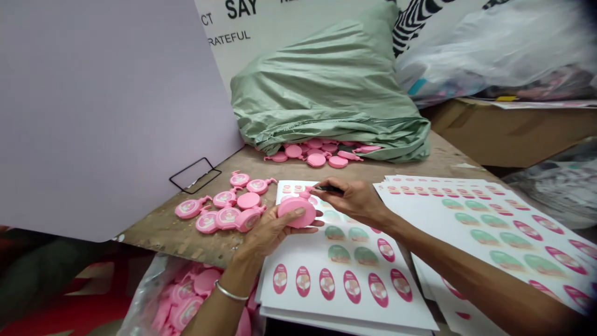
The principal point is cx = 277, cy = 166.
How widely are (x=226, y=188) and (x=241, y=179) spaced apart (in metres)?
0.07

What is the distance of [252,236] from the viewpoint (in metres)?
0.23

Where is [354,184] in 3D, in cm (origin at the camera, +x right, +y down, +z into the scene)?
(11.2, 3.4, 21.2)

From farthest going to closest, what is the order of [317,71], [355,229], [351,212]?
1. [317,71]
2. [355,229]
3. [351,212]

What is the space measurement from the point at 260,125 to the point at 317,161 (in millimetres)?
287

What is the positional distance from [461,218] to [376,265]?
0.890 ft

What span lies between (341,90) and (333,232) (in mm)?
665

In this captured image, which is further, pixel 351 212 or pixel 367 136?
pixel 367 136

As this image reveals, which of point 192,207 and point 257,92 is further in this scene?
point 257,92

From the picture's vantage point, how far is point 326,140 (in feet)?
2.08

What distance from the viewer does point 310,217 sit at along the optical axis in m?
0.25

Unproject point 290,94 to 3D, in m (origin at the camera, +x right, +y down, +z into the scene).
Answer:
(0.054, -0.401, 0.603)

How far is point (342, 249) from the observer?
0.942ft

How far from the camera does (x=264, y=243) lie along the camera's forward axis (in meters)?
0.22

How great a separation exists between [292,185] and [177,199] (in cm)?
38.1

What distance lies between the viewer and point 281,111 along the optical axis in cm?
56.9

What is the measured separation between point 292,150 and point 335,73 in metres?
0.43

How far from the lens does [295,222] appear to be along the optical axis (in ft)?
0.82

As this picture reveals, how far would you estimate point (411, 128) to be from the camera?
1.815 feet

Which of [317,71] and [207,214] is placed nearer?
[207,214]

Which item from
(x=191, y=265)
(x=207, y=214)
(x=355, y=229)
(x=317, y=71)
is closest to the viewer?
(x=355, y=229)

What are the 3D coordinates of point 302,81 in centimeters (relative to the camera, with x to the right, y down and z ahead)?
(10.1, -46.1, 58.9)

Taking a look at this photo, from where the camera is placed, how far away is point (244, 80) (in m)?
0.61
